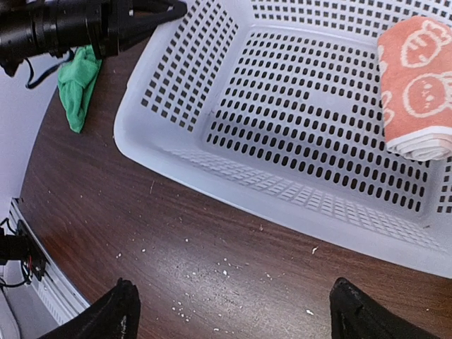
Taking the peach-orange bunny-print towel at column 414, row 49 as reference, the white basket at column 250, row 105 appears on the left side in the photo.
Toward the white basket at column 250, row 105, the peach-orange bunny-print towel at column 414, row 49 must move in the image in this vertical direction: down.
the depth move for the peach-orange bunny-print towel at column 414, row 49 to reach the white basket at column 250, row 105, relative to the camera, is farther
